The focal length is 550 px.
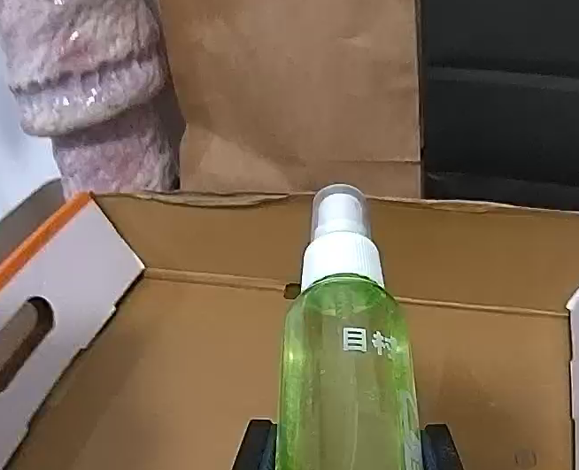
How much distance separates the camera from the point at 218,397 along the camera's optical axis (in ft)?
0.883

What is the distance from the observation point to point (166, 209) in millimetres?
332

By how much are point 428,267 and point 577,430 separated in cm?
12.0

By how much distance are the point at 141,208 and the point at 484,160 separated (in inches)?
8.28

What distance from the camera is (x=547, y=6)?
0.234 m

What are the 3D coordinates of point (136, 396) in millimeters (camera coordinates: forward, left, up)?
(278, 84, -85)

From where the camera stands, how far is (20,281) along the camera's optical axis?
0.286 m

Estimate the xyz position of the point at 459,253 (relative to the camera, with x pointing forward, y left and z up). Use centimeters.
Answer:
(27.7, -8.9, -0.9)

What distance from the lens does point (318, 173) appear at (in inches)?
14.65

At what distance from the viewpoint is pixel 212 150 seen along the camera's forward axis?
0.425 m

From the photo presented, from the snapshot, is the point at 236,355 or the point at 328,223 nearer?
the point at 328,223

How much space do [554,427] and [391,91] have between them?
219 mm

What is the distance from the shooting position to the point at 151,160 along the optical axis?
17.46 inches

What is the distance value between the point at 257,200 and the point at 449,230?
0.106 m

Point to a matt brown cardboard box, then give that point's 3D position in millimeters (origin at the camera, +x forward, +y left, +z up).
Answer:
[534,366], at (250, -124, -66)

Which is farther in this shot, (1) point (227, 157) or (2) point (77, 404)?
(1) point (227, 157)

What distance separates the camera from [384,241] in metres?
0.290

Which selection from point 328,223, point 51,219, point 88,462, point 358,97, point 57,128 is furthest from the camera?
point 57,128

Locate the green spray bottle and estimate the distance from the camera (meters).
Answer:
(349, 444), 0.094 meters
